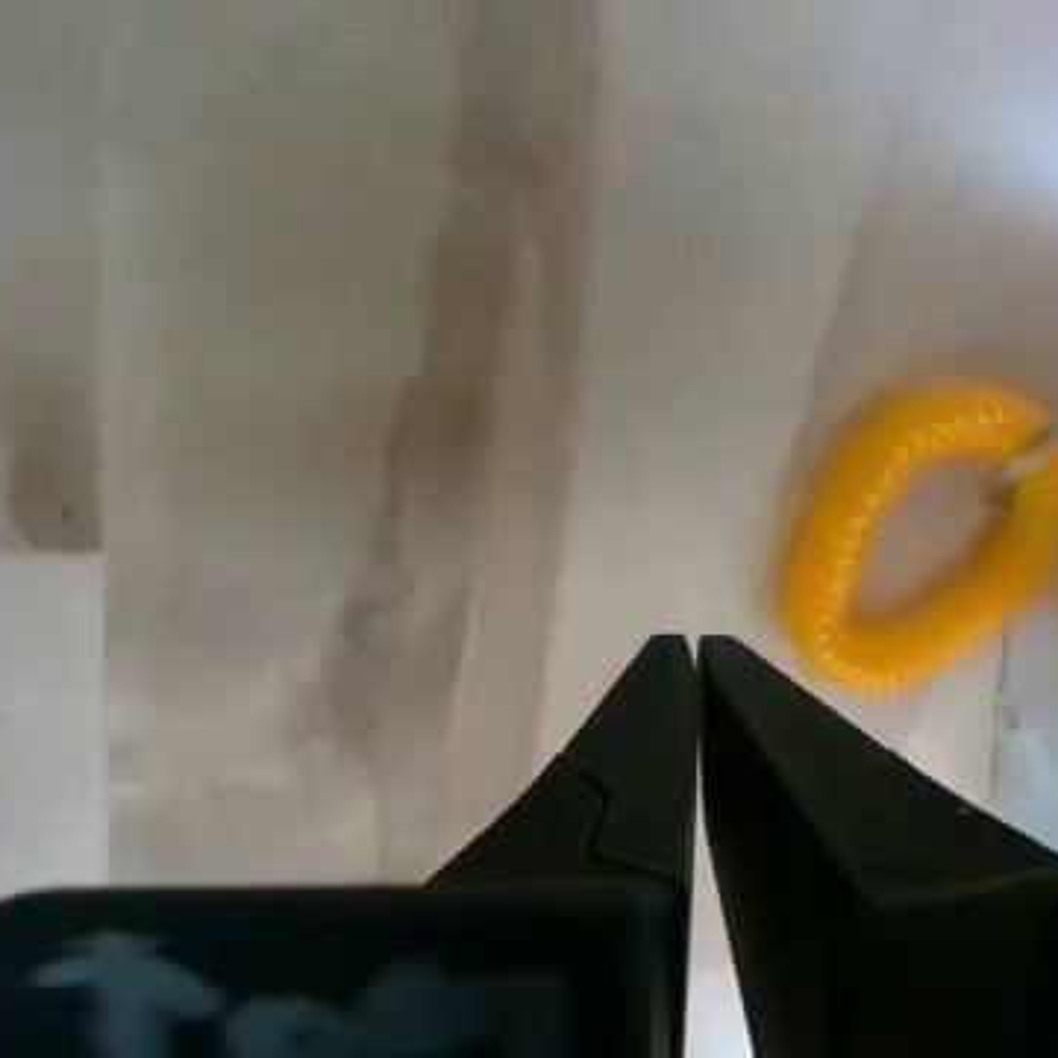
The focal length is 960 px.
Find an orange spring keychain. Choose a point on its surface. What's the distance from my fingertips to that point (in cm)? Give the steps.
Where the fingertips would meet: at (713, 690), depth ≈ 10.9 cm
Orange spring keychain: at (936, 421), depth ≈ 14.1 cm
Forward = object depth − fingertip depth = 14.1 − 10.9 = 3.2 cm
Right of the fingertips ≈ 3.6 cm
Down from the fingertips ≈ -3.4 cm
Distance = √(forward² + right² + down²) = √(3.2² + 3.6² + (-3.4)²) = 5.9 cm
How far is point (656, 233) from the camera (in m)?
0.12
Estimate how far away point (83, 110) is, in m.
0.09
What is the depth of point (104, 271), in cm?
9.5
